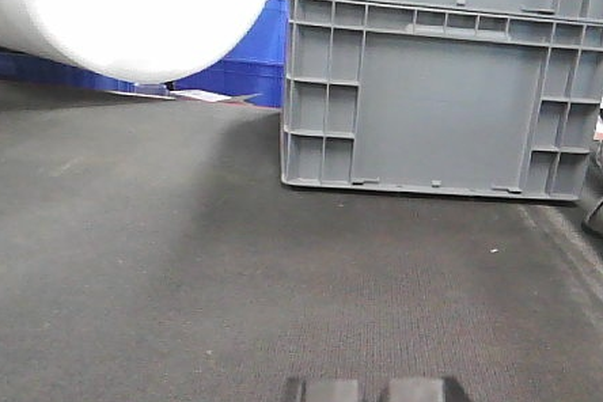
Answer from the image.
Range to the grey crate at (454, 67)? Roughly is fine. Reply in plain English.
Depth: 83 centimeters.

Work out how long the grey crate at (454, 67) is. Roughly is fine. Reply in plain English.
About 39 centimeters, I think.

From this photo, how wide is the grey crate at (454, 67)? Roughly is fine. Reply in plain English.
Approximately 22 centimeters.

